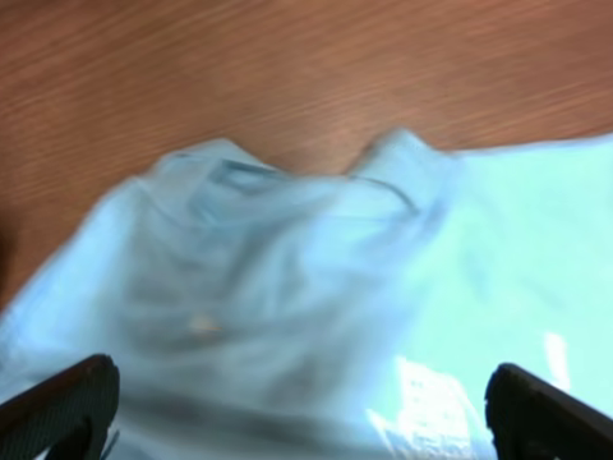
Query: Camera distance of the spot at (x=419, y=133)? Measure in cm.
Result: approx. 23.6 centimetres
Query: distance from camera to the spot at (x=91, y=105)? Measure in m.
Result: approx. 0.231 metres
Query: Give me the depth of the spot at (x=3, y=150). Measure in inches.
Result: approx. 9.0 inches
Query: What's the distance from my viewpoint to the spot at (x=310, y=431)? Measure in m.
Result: approx. 0.232 metres
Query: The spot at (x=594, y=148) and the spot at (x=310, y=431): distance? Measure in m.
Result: approx. 0.229 metres
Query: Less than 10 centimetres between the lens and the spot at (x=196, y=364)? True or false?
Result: false
